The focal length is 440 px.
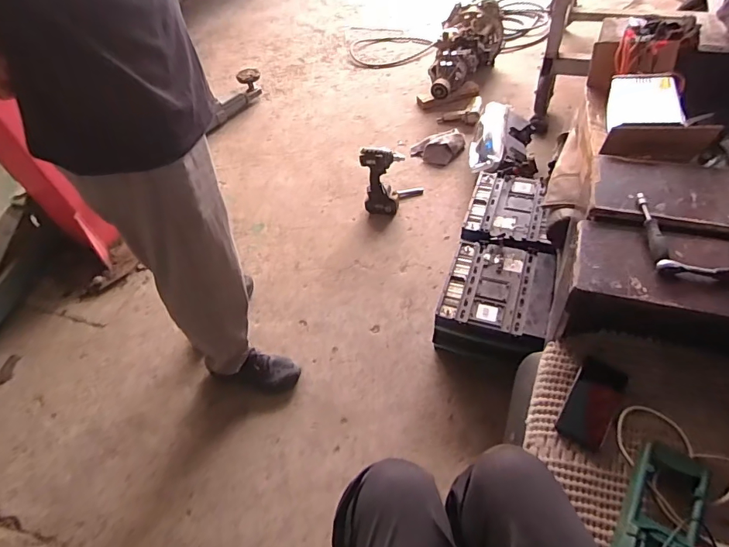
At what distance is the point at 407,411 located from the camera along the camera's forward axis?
1215 mm

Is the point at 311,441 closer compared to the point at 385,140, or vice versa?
the point at 311,441

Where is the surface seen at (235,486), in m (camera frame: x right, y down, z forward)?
(-0.327, 0.544, 1.145)

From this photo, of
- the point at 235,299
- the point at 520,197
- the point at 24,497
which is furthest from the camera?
the point at 520,197

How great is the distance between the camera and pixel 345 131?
220.1 cm

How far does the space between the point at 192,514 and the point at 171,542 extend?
70 millimetres

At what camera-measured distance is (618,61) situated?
1249 mm

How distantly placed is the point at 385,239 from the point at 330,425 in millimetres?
733

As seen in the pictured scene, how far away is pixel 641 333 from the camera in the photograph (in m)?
0.85

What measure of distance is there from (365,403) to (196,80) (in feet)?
2.90

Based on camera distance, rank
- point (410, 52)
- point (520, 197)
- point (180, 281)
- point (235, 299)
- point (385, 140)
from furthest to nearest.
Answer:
point (410, 52) → point (385, 140) → point (520, 197) → point (235, 299) → point (180, 281)

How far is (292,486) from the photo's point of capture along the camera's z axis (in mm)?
1126

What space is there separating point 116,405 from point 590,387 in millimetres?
1271

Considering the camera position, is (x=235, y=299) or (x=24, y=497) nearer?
(x=235, y=299)

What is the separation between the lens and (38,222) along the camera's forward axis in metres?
1.72

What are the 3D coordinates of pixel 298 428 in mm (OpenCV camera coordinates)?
(-179, 423, 1221)

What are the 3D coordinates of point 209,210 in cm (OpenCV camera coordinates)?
(-29.4, -12.0, 85.5)

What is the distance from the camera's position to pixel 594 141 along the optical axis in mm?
1138

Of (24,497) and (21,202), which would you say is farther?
(21,202)

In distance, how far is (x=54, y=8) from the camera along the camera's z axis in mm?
564

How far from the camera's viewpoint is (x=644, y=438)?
0.75 metres

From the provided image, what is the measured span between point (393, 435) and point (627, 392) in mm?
577

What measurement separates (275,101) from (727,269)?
2235mm
